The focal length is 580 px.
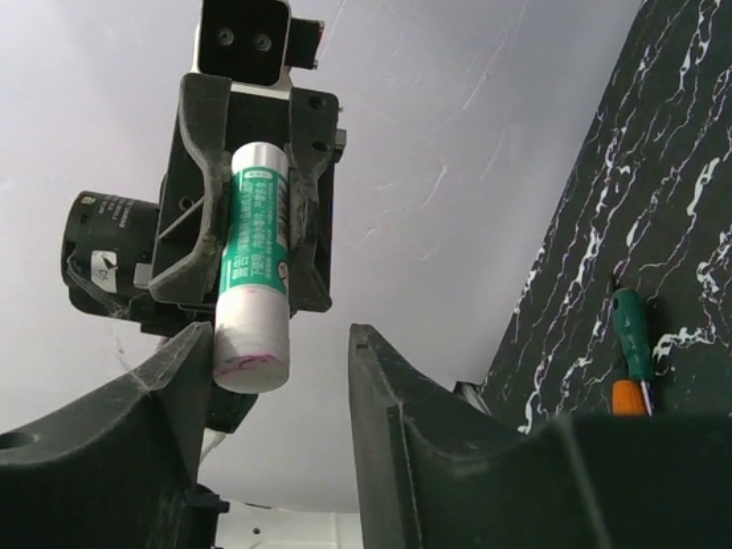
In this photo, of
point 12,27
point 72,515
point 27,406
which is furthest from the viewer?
point 27,406

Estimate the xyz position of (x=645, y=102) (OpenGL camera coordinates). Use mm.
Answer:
(292, 181, -630)

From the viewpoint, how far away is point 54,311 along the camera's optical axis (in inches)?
28.42

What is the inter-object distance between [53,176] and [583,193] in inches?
25.02

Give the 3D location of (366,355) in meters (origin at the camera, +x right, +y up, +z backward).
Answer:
(0.000, -0.016, -0.117)

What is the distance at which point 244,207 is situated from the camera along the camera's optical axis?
0.16 m

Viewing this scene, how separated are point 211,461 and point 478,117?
0.61m

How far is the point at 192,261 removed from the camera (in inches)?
6.99

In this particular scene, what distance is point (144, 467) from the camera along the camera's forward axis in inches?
3.09

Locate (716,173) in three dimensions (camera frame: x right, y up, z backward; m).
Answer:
(0.299, 0.086, -0.520)

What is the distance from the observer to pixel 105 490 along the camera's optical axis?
0.06 m

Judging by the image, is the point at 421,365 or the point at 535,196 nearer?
the point at 535,196

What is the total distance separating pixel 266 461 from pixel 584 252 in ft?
1.74

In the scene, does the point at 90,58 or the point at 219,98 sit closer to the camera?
the point at 219,98

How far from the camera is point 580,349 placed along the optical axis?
2.089ft

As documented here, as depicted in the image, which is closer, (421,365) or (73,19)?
(73,19)

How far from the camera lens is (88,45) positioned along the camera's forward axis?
62.6 cm

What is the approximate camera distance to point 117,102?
2.138 ft

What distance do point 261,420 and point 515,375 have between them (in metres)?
0.36

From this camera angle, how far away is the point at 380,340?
0.13m

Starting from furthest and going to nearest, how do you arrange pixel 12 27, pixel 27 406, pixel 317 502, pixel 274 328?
pixel 317 502
pixel 27 406
pixel 12 27
pixel 274 328

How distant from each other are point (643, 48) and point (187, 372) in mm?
690

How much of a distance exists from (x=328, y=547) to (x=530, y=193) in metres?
0.50
